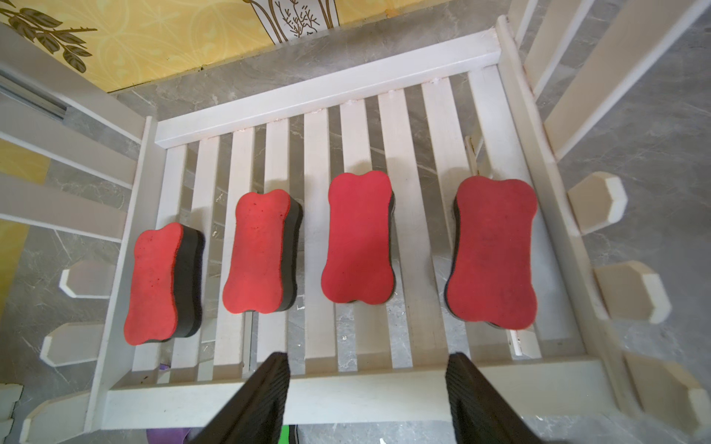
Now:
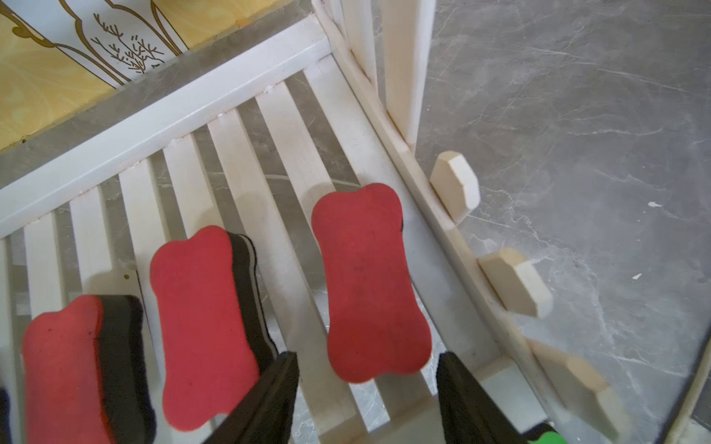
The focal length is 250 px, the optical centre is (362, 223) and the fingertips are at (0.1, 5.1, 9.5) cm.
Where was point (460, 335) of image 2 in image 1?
[552, 324]
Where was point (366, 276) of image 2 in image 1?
[492, 247]
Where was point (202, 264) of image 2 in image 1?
[367, 195]
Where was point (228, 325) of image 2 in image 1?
[377, 244]
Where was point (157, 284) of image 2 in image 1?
[332, 197]
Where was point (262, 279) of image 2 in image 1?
[395, 224]
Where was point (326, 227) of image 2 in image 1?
[468, 200]
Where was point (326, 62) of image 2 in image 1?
[490, 70]
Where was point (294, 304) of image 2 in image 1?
[416, 251]
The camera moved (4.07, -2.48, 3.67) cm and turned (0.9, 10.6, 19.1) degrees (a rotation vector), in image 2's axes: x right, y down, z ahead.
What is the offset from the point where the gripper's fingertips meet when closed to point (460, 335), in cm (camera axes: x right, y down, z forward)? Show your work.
Same point in image 1: (552, 324)
Lens distortion: small
With the camera's turn undone = (552, 324) rotated by (-0.9, -10.6, -19.1) degrees = (508, 263)
Disparity in y = 263 - 335 = -72 px
Pixels from centre = 263 - 223 = 40 px
Depth = (focal length * move down - pixels from centre * move ahead) / disparity = (250 * (-2.48) - 40 * 3.67) / (-72) = (-620 - 146.8) / (-72) = -766.8 / (-72) = 10.6 cm
Right of the camera ≈ 4.2 cm
Down from the camera ≈ 4.4 cm
Offset = (right, down, depth) - fingertips = (4.2, 4.4, 10.6) - (0.1, 5.1, 9.5) = (4.1, -0.7, 1.1) cm
Between the fingers? maybe
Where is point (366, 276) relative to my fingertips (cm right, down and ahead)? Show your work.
Same point in image 1: (492, 247)
Lens distortion: small
With the camera's turn undone = (492, 247) rotated by (-0.9, -10.6, -19.1) degrees = (440, 216)
Disparity in x = 440 - 366 = 74 px
Pixels from centre = 440 - 362 = 78 px
Depth = (focal length * move right - pixels from centre * move ahead) / disparity = (250 * 4.07 - 78 * 3.67) / 74 = (1017.5 - 286.26) / 74 = 731.24 / 74 = 9.9 cm
Right of the camera = (x - centre x) * depth / focal length = (366 - 362) * 9.9 / 250 = 0.2 cm
Down from the camera = (y - centre y) * depth / focal length = (276 - 223) * 9.9 / 250 = 2.1 cm
Offset = (right, down, depth) - fingertips = (0.2, 2.1, 9.9) - (0.1, 5.1, 9.5) = (0.1, -3.0, 0.4) cm
Between the fingers? no
